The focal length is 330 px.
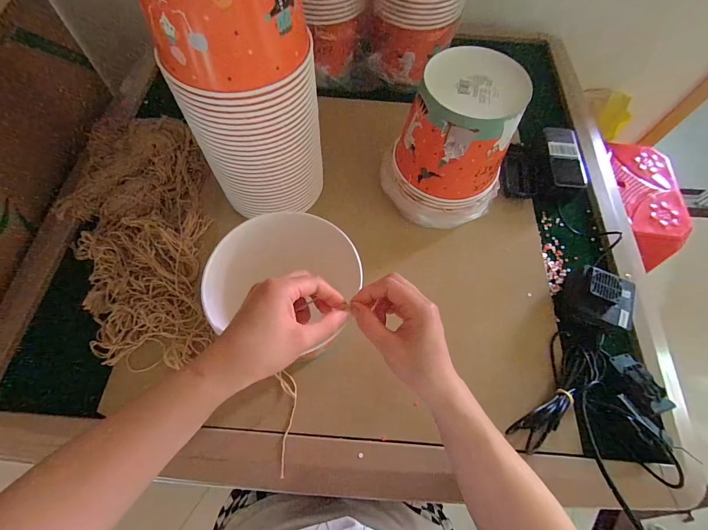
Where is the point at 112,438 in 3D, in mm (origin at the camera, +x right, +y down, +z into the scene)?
(-178, 127, 240)

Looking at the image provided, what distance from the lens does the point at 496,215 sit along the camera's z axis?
542 millimetres

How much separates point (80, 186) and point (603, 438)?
81.5 centimetres

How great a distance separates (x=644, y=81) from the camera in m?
1.043

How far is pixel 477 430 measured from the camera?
0.932ft

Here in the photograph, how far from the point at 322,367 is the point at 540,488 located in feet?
0.848

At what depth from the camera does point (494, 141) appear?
1.306ft

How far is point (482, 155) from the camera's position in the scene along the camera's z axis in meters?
0.413

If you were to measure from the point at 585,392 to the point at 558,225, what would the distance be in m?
0.269

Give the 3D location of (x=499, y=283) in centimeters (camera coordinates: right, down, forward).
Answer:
(22.4, 2.8, 50.2)

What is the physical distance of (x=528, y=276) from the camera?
49.6cm

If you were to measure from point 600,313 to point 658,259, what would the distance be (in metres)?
0.487

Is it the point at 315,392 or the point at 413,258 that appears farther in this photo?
the point at 413,258

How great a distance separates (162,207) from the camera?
20.13 inches

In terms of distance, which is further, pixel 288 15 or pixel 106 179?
pixel 106 179

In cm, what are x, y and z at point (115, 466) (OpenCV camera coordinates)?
(-17.3, 14.6, 23.7)

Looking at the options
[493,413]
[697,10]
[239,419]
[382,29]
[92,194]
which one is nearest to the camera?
[239,419]

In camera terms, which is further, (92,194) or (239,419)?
(92,194)

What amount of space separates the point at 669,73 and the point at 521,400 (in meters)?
1.189

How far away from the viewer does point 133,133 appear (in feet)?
1.729

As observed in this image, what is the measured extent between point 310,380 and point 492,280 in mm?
310

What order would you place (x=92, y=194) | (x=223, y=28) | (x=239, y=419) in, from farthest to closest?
1. (x=92, y=194)
2. (x=239, y=419)
3. (x=223, y=28)

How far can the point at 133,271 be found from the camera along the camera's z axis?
452 millimetres
